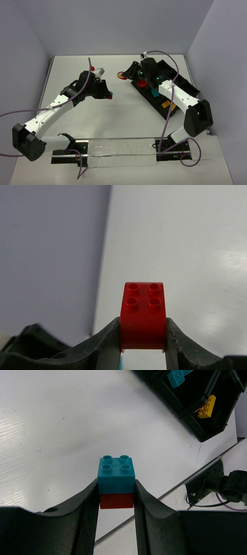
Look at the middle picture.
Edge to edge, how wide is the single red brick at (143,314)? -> It's about 3.2 cm across.
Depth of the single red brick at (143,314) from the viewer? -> 13.3 cm from the camera.
